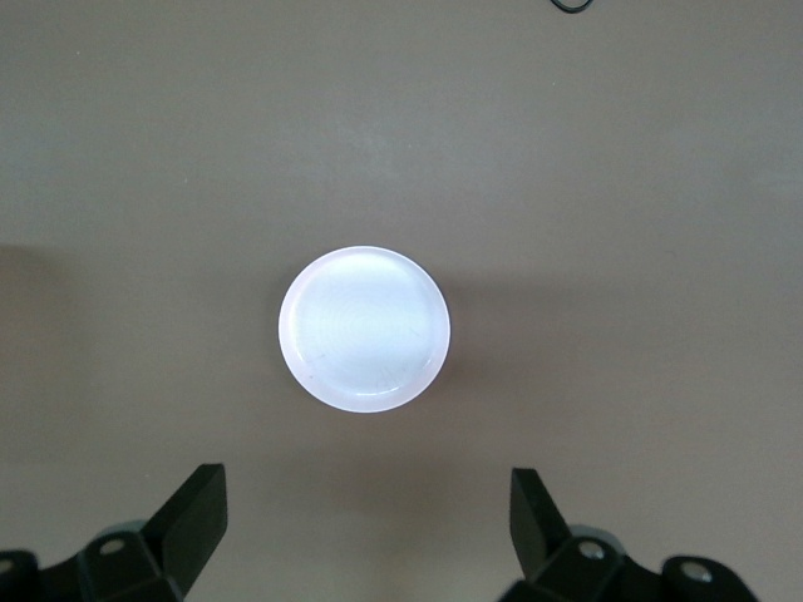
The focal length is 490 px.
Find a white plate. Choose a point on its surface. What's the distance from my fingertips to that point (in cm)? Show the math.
Where the fingertips would meet: pixel (372, 479), depth ~ 16.4 cm
White plate: pixel (364, 316), depth ~ 53.6 cm
Forward = object depth - fingertip depth = 53.6 - 16.4 = 37.2 cm
Right of the fingertips ~ -3.4 cm
Down from the fingertips ~ -4.5 cm
Distance = sqrt(forward**2 + right**2 + down**2) = sqrt(37.2**2 + (-3.4)**2 + (-4.5)**2) = 37.6 cm
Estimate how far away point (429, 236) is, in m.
0.524
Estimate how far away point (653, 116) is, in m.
0.500
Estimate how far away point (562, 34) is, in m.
0.487
